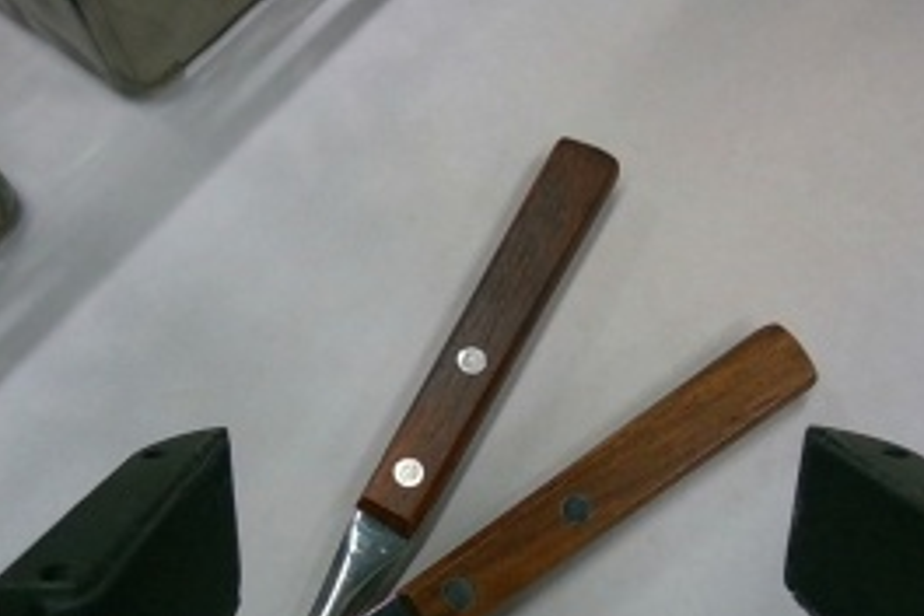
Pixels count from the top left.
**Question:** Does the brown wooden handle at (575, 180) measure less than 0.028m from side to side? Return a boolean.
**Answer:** True

